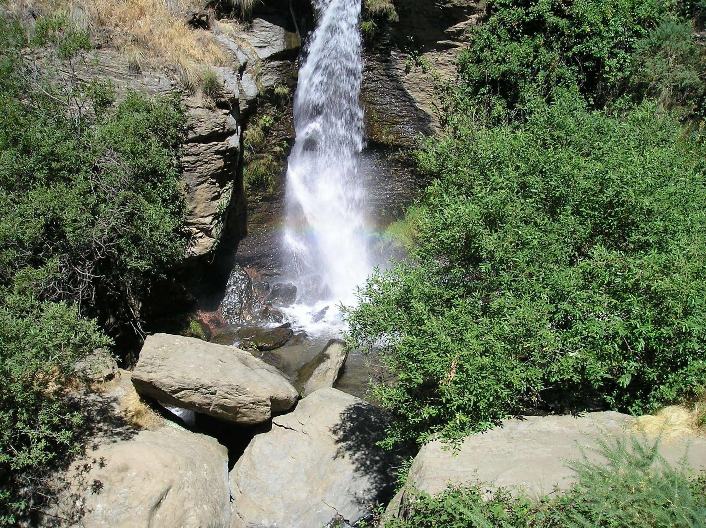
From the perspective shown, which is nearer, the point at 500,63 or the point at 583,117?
the point at 583,117

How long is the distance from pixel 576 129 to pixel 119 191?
6915 millimetres

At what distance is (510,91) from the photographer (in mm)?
12617

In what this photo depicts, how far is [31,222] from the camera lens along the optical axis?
734 centimetres

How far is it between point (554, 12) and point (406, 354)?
33.3ft

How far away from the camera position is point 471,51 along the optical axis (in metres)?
13.0

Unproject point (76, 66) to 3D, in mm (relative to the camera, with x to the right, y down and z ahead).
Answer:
(-4946, -3526, 9727)

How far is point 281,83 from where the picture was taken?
42.0 feet

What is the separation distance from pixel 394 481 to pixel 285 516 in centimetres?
152

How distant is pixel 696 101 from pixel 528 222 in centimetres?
757

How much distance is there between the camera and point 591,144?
749cm

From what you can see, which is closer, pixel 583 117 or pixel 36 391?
pixel 36 391

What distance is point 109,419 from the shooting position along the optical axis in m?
7.20

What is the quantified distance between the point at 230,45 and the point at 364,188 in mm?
4711

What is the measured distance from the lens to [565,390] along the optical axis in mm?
6070

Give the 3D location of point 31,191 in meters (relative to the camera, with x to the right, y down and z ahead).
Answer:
(-4.48, -1.01, 7.59)

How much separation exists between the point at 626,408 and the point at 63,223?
7.70 metres

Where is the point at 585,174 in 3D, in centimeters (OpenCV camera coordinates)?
(274, -105, 643)

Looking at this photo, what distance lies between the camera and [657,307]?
529 centimetres

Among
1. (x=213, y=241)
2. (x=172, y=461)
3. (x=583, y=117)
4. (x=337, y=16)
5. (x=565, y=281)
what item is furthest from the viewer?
(x=337, y=16)

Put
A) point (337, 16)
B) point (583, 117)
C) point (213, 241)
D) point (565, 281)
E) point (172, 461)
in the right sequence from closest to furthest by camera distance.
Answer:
point (565, 281) < point (172, 461) < point (583, 117) < point (213, 241) < point (337, 16)

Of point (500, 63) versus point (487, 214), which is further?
point (500, 63)

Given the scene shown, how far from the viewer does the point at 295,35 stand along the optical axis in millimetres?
13062
